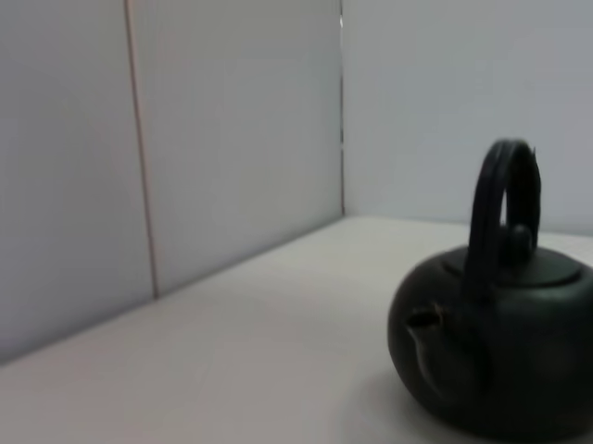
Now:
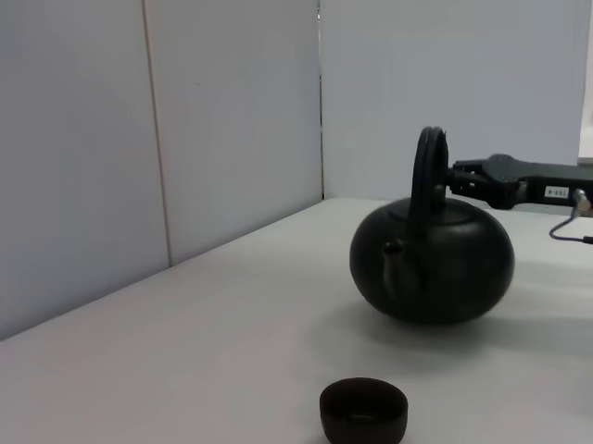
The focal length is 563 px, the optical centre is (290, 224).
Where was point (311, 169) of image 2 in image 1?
[330, 182]
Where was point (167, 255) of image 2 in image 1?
[151, 282]
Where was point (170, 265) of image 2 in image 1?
[156, 295]
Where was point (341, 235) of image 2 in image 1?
[367, 262]
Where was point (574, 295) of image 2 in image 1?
out of view
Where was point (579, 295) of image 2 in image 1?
out of view
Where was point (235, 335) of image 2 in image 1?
[226, 405]
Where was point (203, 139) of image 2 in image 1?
[200, 141]
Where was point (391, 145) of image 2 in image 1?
[425, 156]
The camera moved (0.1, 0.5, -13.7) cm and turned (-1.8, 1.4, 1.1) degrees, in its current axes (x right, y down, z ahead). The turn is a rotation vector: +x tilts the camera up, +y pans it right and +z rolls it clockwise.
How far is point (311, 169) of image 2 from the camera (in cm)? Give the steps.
Same point in image 1: (330, 182)
Lens distortion: small
Without the rotation = (330, 182) rotated by (1.8, -1.4, -1.1) degrees = (315, 164)
Parallax in y = 164 − 169 = -5 px, too small to triangulate
Depth ≈ 95.4 cm
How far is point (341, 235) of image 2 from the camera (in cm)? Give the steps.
Same point in image 1: (367, 262)
Lens distortion: small
Without the rotation = (367, 262) rotated by (1.8, -1.4, -1.1) degrees = (353, 243)
Parallax in x = 353 − 341 = 12 px
Pixels from centre = 353 − 290 = 63 px
Depth = (focal length × move right − pixels from centre × move ahead) ÷ parallax = (563 × 0.1 − 63 × (-13.7)) ÷ 12 = (56.3 − (-863.1)) ÷ 12 = 919.4 ÷ 12 = 76.6 cm
